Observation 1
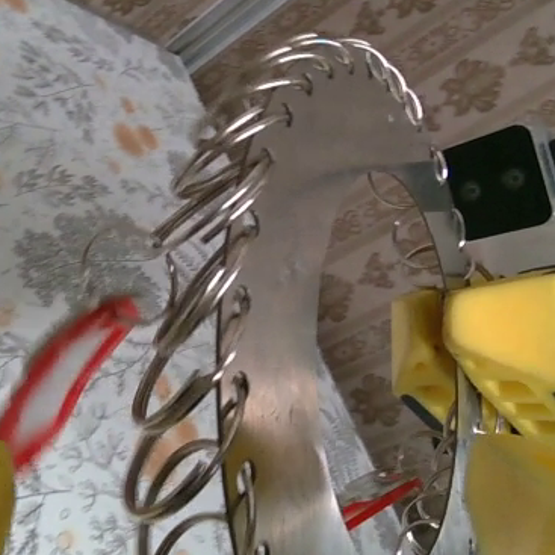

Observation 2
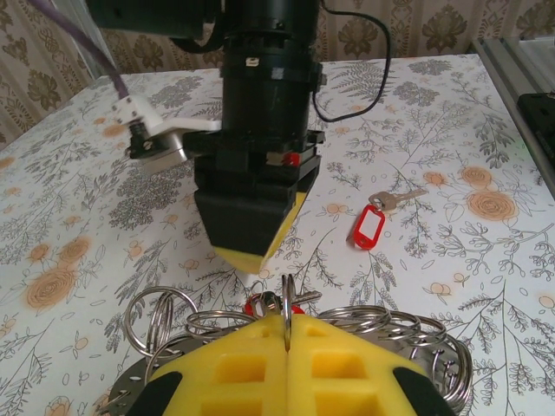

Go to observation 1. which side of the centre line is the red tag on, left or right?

left

